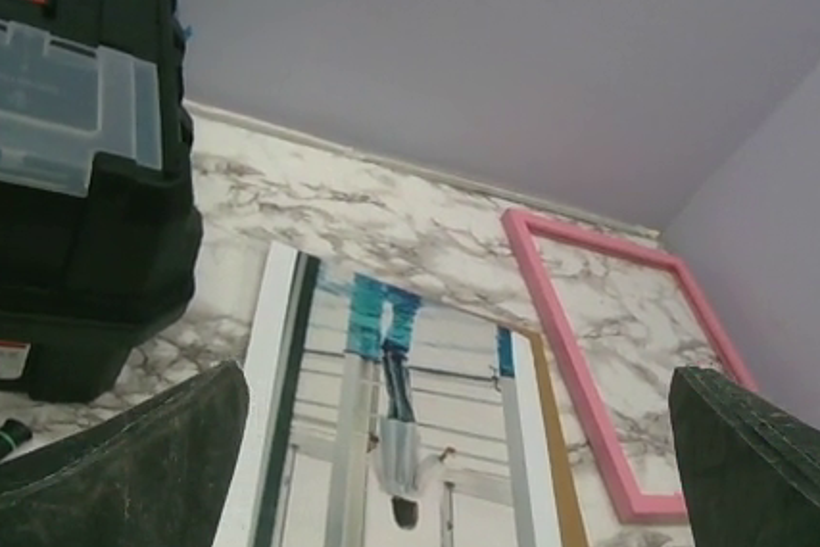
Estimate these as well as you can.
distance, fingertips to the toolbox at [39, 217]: 33.3 cm
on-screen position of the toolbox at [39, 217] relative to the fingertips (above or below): above
